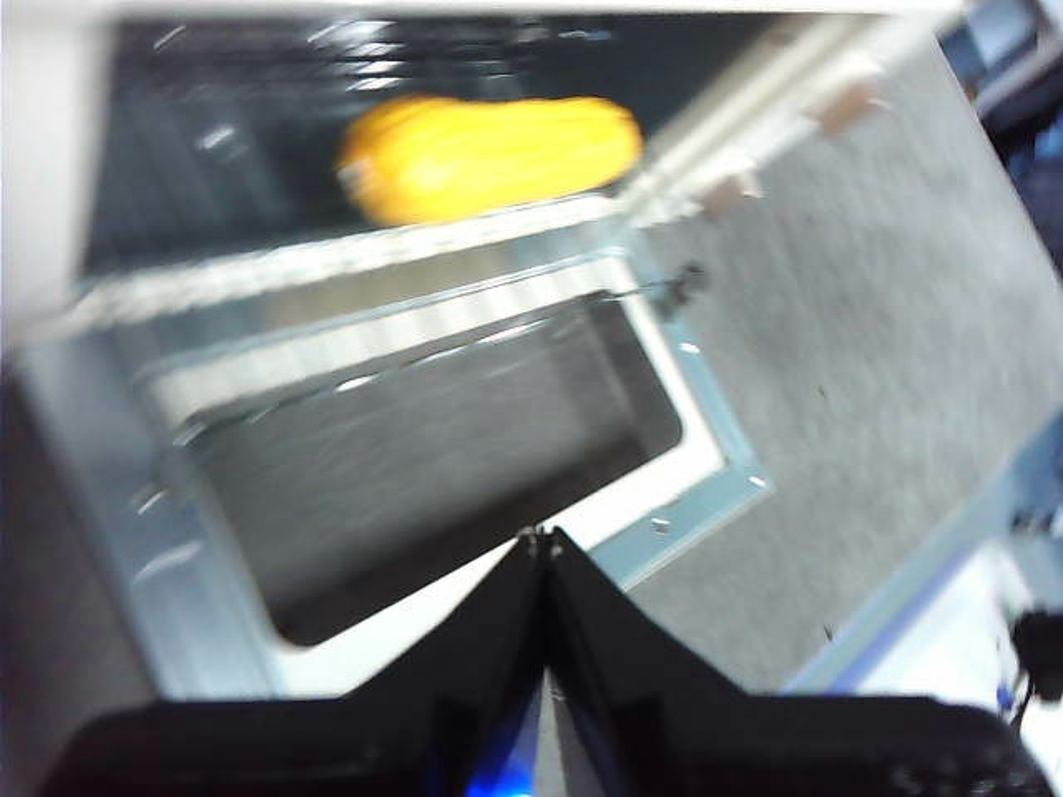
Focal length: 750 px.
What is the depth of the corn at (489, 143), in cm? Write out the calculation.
Actual size ≈ 4.0 cm
Opposite edges: (489, 102), (489, 211)
Apparent size = 211 - 102 = 109 px
Depth = focal length × actual size / apparent size = 750 × 4.0 / 109 = 27.5 cm
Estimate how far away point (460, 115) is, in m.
0.273
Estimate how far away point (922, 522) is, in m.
0.548
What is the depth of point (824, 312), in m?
0.560
